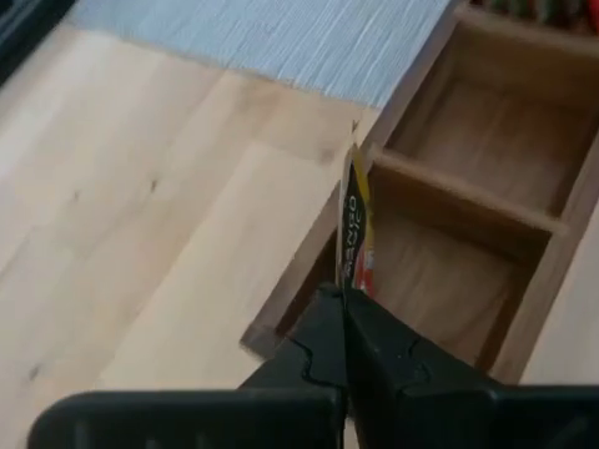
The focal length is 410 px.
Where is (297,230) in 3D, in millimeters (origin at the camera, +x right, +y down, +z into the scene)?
(-1, 3, 197)

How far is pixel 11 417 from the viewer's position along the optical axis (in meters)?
0.19

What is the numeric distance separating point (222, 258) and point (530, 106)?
160mm

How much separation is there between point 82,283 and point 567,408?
0.730ft

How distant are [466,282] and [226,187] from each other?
0.413 ft

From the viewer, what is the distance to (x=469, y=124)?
0.20 m

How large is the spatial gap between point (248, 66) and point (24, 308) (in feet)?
0.61

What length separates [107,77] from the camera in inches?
10.56

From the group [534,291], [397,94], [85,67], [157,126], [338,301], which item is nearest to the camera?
[338,301]

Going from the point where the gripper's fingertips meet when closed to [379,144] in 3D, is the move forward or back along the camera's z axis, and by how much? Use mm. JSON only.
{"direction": "forward", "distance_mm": 43}

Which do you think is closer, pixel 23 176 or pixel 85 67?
pixel 23 176

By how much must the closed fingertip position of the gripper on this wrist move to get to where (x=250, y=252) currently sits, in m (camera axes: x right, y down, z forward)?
(-0.034, -0.006, 0.088)

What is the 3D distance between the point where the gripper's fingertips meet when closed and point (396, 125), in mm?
79

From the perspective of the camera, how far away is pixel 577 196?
0.427 feet

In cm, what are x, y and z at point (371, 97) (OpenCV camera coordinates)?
(3.9, -6.8, 21.9)

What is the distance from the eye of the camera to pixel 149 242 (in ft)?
0.69

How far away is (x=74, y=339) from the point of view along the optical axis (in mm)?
198

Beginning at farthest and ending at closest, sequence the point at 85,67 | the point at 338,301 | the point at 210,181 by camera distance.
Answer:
the point at 85,67 → the point at 210,181 → the point at 338,301

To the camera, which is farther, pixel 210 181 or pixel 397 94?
pixel 210 181

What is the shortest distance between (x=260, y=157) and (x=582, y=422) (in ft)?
0.64

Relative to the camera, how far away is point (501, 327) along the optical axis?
15.7 cm

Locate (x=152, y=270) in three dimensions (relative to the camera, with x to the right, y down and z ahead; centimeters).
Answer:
(-7.5, 2.3, 20.5)

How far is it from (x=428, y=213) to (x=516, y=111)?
0.07 meters

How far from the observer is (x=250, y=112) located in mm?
232

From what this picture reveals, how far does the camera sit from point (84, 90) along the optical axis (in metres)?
0.27

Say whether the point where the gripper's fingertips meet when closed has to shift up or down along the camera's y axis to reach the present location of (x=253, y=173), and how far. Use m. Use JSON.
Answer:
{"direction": "up", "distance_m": 0.047}

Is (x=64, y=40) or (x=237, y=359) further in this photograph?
(x=64, y=40)
